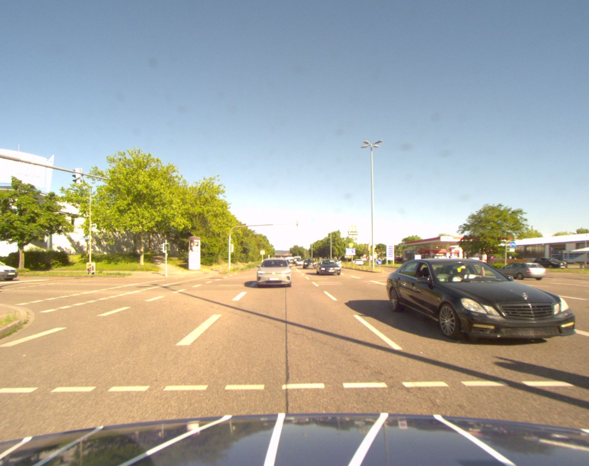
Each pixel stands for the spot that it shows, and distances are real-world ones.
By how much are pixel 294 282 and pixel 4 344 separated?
51.8 feet

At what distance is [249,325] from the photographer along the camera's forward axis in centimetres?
746

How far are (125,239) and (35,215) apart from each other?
3857 cm

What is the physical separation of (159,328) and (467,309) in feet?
22.9

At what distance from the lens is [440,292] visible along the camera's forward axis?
6507 millimetres

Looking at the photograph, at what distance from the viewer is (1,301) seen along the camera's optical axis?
38.7 feet

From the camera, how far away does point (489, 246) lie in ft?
135

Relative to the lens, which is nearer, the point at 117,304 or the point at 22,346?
the point at 22,346

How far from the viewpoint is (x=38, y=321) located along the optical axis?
8.20 m

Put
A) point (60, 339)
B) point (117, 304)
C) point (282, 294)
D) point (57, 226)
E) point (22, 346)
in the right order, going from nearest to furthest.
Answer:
point (22, 346), point (60, 339), point (117, 304), point (282, 294), point (57, 226)

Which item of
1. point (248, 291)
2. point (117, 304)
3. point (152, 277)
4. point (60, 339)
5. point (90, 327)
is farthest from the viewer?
point (152, 277)

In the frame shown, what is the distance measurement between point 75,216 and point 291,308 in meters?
43.1

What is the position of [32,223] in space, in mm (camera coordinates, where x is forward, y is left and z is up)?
(27955, 24811, 857)

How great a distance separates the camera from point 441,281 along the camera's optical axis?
27.6 feet

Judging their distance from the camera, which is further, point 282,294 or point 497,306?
point 282,294

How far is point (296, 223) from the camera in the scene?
35398mm

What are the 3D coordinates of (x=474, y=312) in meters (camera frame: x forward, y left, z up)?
(6.16, -3.63, -1.61)

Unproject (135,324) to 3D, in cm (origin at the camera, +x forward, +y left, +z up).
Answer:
(774, 425, -243)

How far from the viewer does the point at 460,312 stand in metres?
6.02

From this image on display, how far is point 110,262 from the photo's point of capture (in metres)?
37.5

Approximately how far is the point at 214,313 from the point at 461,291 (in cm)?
667

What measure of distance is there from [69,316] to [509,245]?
45769 mm

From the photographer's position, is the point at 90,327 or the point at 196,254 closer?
the point at 90,327
